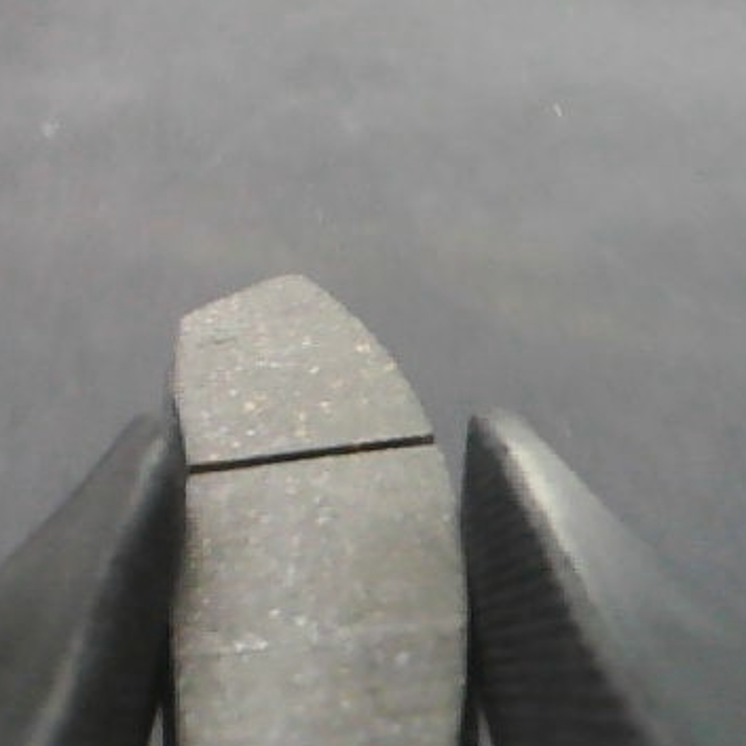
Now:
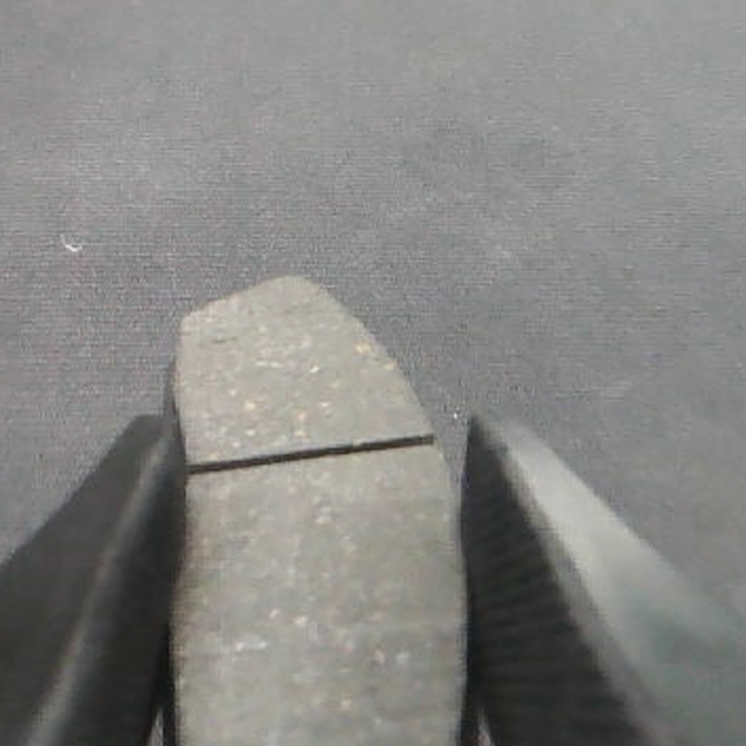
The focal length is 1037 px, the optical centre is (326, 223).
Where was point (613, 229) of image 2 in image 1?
[432, 114]
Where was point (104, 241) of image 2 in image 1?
[71, 130]
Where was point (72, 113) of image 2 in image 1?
[41, 54]
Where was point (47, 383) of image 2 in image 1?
[38, 209]
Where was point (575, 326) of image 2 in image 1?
[403, 170]
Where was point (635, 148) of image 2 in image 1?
[451, 67]
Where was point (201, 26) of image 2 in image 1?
out of view
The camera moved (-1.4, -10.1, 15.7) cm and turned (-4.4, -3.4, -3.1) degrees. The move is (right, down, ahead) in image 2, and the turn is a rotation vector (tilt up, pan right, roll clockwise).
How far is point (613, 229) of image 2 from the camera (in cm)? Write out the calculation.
Match in image 1: (432, 114)
Lens distortion: small
Without the rotation = (432, 114) rotated by (4.4, 3.4, 3.1) degrees = (504, 39)
Disparity in y = 39 - 229 = -190 px
Pixels from centre = 39 - 223 = -184 px
Depth = (focal length * move down - pixels from centre * move ahead) / disparity = (1037 * (-10.1) - (-184) * 15.7) / (-190) = (-10473.7 - (-2888.8)) / (-190) = -7584.9 / (-190) = 39.9 cm
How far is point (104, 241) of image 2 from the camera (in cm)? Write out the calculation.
Match in image 1: (71, 130)
Lens distortion: small
Without the rotation = (71, 130) rotated by (4.4, 3.4, 3.1) degrees = (141, 39)
Disparity in y = 39 - 241 = -202 px
Pixels from centre = 39 - 223 = -184 px
Depth = (focal length * move down - pixels from centre * move ahead) / disparity = (1037 * (-10.1) - (-184) * 15.7) / (-202) = (-10473.7 - (-2888.8)) / (-202) = -7584.9 / (-202) = 37.5 cm
